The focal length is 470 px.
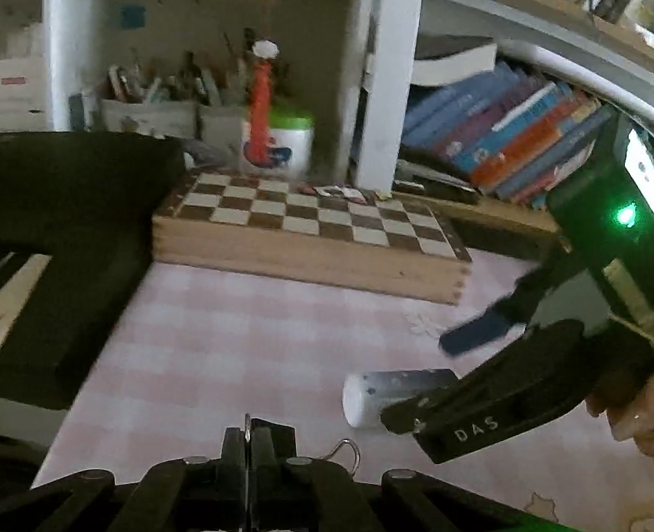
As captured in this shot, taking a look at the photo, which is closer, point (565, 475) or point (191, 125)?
point (565, 475)

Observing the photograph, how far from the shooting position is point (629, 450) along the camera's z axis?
30.3 cm

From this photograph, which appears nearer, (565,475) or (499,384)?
(499,384)

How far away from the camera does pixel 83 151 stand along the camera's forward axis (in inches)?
18.77

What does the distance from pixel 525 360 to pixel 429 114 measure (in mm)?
465

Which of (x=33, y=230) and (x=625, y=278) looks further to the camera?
(x=33, y=230)

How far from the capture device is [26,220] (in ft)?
1.224

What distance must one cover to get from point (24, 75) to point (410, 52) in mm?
508

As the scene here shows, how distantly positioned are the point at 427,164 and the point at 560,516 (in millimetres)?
444

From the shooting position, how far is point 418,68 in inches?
20.11

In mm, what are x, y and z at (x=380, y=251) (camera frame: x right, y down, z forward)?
(46, -13, 409)

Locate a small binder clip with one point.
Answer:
(343, 451)

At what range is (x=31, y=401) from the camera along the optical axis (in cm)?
26.3

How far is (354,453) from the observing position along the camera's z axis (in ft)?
0.864

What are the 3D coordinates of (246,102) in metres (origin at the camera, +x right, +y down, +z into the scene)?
(-0.107, -0.235, 0.646)

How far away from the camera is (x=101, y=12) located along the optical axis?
0.607 metres

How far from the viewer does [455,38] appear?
574mm

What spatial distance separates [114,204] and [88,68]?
1.143ft
